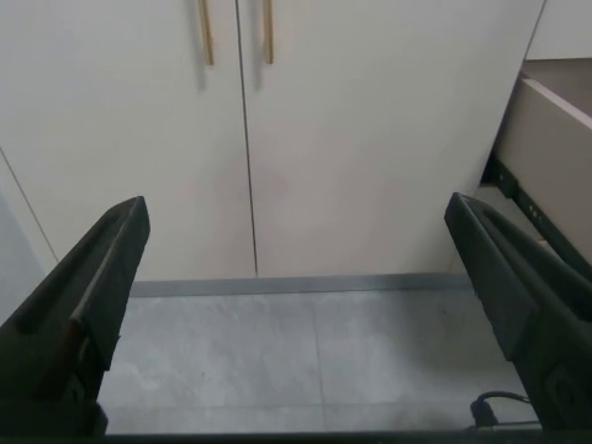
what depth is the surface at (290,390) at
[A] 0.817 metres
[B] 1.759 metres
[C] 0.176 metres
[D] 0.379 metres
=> A
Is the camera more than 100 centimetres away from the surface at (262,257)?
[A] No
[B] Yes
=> A
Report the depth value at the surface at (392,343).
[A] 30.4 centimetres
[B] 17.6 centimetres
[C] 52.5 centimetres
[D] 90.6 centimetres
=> D
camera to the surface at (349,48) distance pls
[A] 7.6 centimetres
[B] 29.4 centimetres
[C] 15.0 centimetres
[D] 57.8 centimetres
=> D
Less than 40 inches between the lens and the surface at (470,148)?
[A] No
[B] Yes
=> B
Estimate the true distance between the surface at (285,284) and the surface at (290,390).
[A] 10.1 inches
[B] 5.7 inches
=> A
